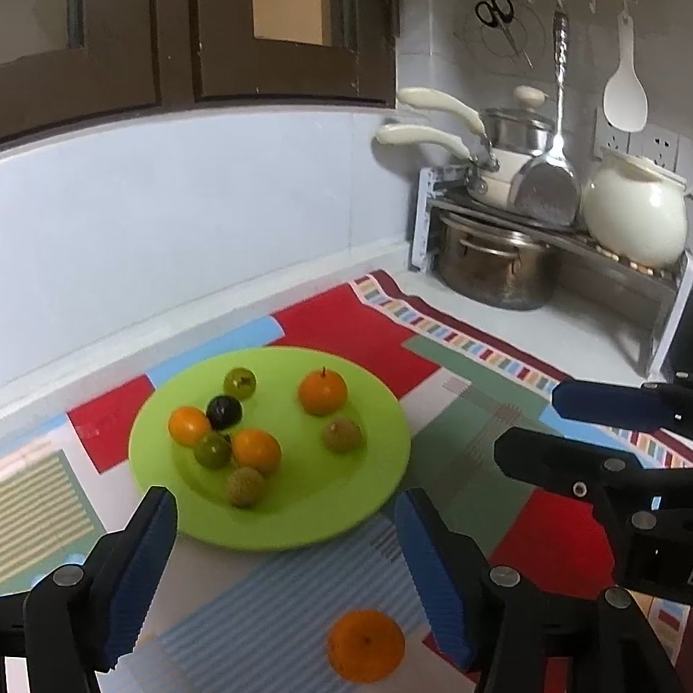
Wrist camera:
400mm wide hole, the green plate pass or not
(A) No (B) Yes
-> B
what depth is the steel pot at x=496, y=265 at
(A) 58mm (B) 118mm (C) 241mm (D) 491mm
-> D
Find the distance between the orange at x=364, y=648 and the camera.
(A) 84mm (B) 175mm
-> B
